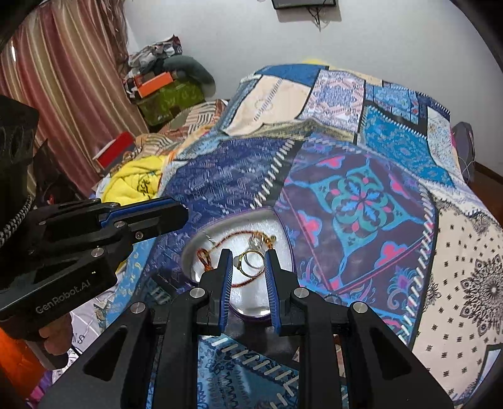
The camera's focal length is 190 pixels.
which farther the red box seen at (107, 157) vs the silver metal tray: the red box
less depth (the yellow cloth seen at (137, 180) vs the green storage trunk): the yellow cloth
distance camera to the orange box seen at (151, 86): 45.0 inches
